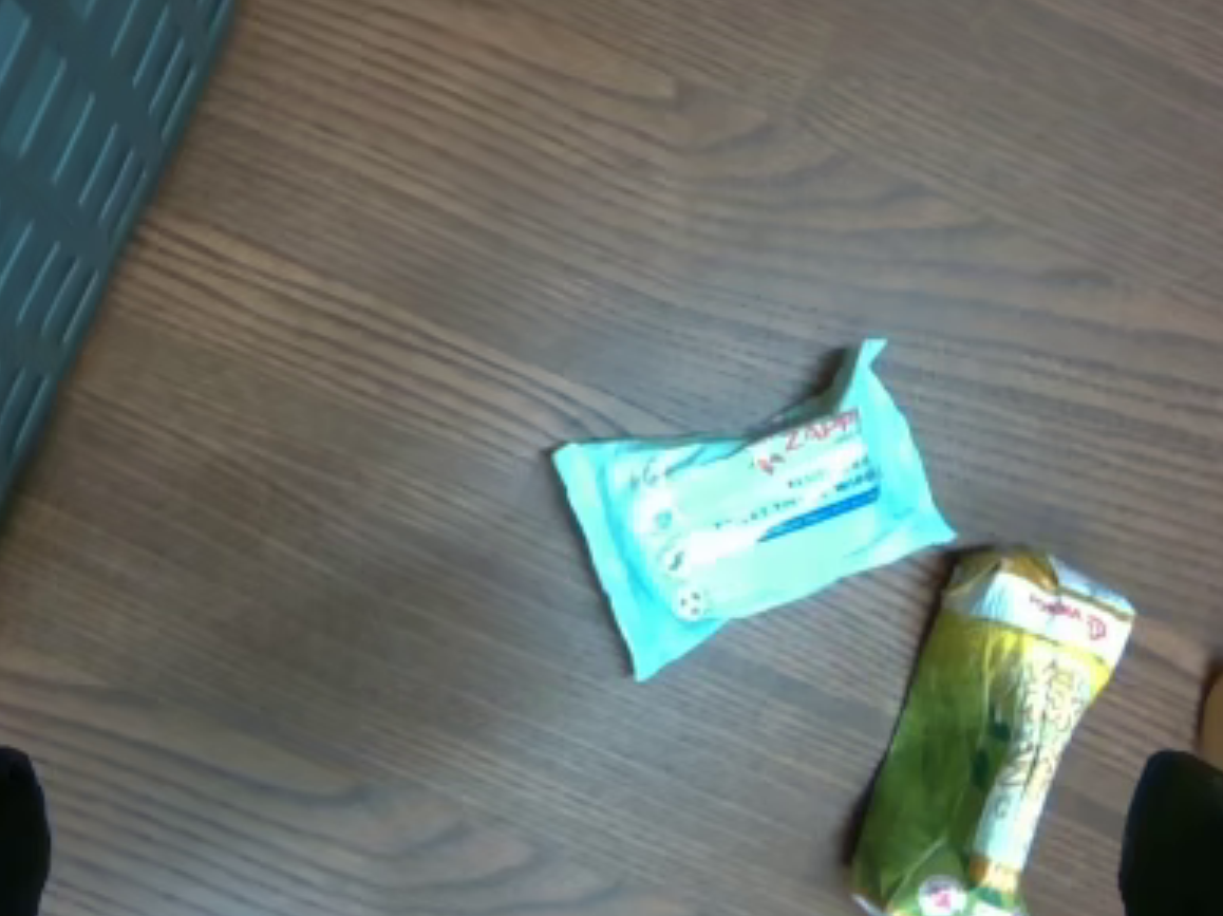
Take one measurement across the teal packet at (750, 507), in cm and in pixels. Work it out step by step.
Real size ≈ 12.3 cm
Endpoints: (596, 566), (913, 446)
Apparent size = √((913 − 596)² + (566 − 446)²) = 339 px
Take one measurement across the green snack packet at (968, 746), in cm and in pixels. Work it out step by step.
Real size ≈ 5.6 cm
Endpoints: (898, 726), (1053, 772)
Apparent size = √((1053 − 898)² + (772 − 726)²) = 162 px
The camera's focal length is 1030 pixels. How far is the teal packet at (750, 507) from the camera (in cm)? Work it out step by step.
Distance = focal length × real size ÷ apparent size = 1030 × 12.3 ÷ 339 = 37.4 cm
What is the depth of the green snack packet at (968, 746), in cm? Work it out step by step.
Distance = focal length × real size ÷ apparent size = 1030 × 5.6 ÷ 162 = 35.6 cm
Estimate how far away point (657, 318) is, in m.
0.382
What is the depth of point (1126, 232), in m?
0.401
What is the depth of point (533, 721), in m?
0.370
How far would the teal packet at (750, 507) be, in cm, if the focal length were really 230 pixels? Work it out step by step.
Distance = focal length × real size ÷ apparent size = 230 × 12.3 ÷ 339 = 8.3 cm
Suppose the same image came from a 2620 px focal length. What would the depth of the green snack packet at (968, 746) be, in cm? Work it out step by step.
Distance = focal length × real size ÷ apparent size = 2620 × 5.6 ÷ 162 = 90.6 cm
